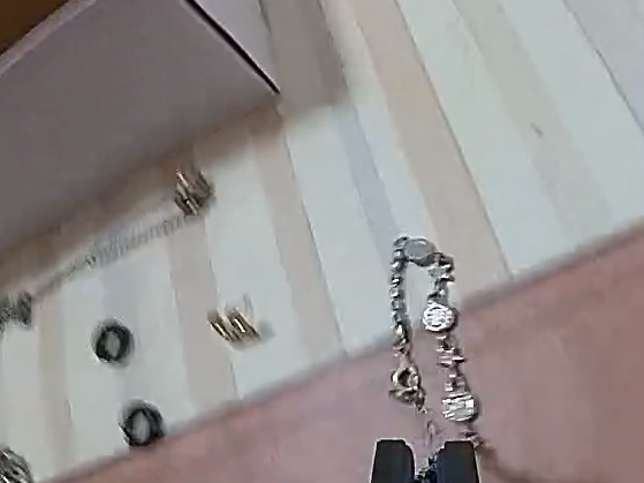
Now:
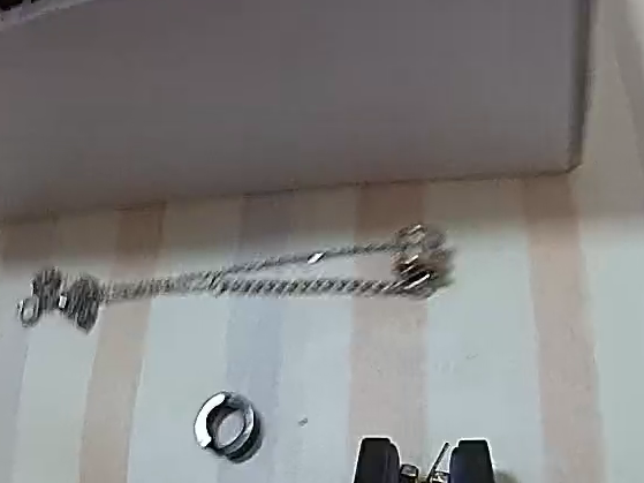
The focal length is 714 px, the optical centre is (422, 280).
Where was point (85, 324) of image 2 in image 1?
[28, 322]
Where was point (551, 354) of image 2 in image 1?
[281, 220]
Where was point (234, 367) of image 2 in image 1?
[110, 308]
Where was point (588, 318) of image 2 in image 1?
[299, 188]
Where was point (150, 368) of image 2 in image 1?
[68, 331]
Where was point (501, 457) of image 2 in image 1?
[263, 297]
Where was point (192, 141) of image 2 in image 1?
[44, 180]
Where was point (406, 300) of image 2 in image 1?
[193, 225]
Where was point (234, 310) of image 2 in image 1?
[104, 274]
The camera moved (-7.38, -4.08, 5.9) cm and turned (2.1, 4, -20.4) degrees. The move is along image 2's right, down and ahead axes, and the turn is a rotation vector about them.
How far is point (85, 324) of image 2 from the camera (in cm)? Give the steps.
In image 1: (28, 322)
Lens distortion: too large to triangulate
Depth by eye ≈ 16.1 cm
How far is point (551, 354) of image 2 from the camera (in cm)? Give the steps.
In image 1: (281, 220)
Lens distortion: small
Without the rotation = (281, 220) rotated by (-2.1, -4, 20.4) degrees = (256, 190)
Disparity in x = 256 − 551 = -295 px
Pixels from centre = 256 − 422 = -166 px
Depth = (focal length × move right − pixels from centre × move ahead) ÷ disparity = (714 × (-7.38) − (-166) × 5.9) ÷ (-295) = (-5269.32 − (-979.4)) ÷ (-295) = -4289.92 ÷ (-295) = 14.5 cm
